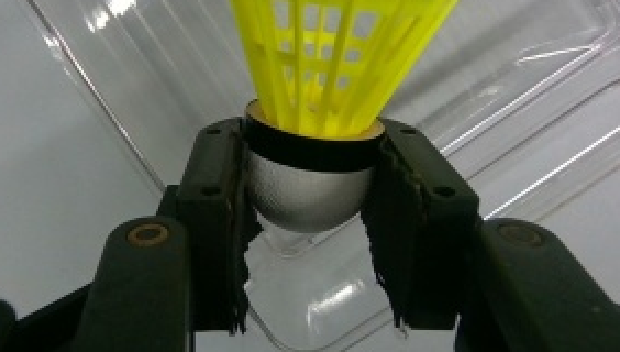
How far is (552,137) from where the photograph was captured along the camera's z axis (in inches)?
7.24

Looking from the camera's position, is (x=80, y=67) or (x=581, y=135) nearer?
(x=80, y=67)

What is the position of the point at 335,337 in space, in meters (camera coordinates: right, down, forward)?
(0.009, 0.061, 0.186)

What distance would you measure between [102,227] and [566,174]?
17.4cm

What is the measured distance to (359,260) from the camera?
0.599ft

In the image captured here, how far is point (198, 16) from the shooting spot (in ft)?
0.543

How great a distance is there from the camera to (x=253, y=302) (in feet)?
0.593

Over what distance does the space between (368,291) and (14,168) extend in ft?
0.459

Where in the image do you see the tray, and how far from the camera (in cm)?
(500, 56), 17.8 cm

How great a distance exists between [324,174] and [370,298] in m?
0.107

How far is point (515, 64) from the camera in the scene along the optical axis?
0.179 m

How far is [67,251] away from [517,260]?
0.525 feet

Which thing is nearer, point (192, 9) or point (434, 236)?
point (434, 236)

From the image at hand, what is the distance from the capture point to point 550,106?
0.598 ft

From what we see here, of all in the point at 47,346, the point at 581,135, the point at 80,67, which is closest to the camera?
the point at 47,346

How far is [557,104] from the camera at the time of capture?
0.182m

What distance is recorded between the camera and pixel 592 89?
0.600 feet

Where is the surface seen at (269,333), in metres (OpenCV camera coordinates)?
(-0.016, 0.059, 0.183)
